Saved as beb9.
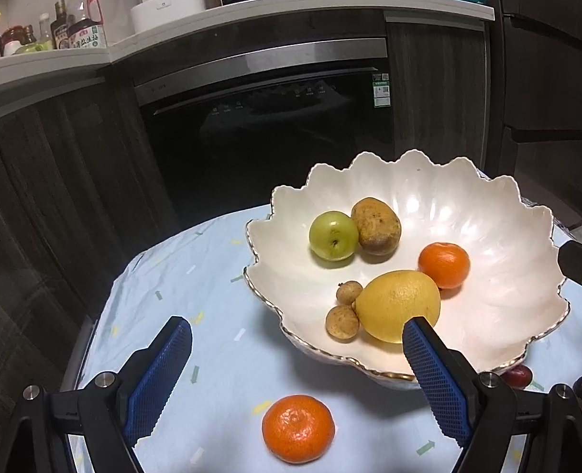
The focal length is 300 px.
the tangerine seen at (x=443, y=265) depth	21.7 centimetres
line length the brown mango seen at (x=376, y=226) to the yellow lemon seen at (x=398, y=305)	11.1 centimetres
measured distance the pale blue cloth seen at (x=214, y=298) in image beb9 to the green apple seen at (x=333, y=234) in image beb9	13.3 centimetres
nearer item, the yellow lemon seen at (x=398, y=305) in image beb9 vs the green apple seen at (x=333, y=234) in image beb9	the yellow lemon
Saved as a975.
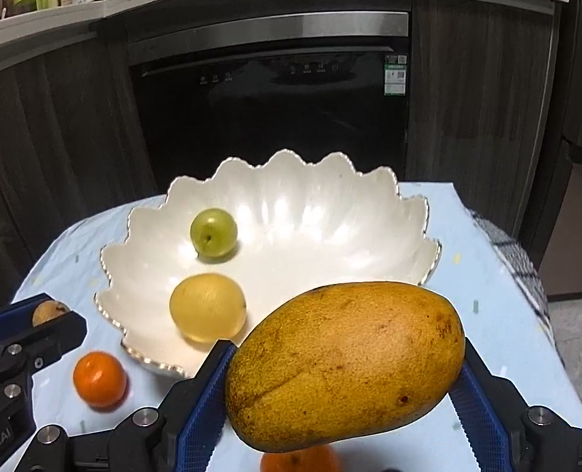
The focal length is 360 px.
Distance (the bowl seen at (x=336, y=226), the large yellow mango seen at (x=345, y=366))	29.8 centimetres
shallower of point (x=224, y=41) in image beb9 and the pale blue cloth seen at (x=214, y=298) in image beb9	the pale blue cloth seen at (x=214, y=298) in image beb9
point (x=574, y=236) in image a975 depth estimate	68.3 centimetres
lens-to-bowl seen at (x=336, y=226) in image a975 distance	38.0 centimetres
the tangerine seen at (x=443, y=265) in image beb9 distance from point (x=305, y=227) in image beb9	14.5 centimetres
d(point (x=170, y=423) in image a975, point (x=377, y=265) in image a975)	26.9 centimetres
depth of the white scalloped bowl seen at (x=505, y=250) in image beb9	23.8 centimetres
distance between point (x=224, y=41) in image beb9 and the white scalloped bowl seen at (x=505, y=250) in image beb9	62.7 centimetres
